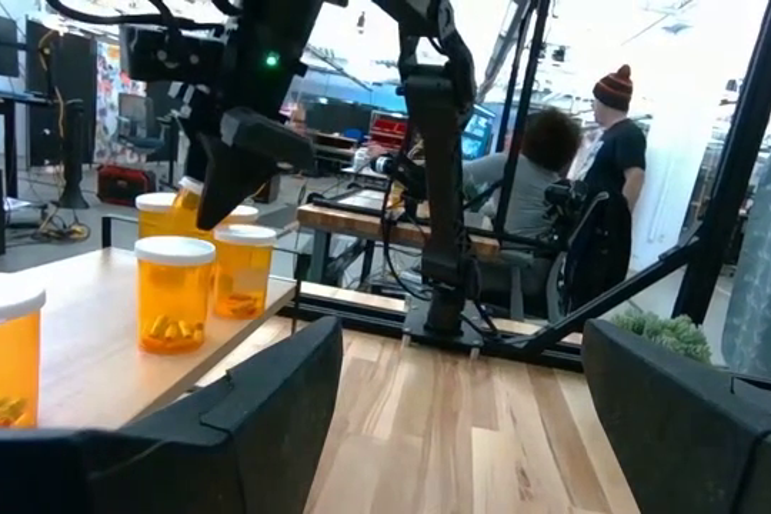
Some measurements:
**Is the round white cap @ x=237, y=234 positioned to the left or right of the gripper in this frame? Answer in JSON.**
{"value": "left"}

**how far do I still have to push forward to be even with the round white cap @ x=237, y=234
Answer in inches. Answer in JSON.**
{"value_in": 8.8}

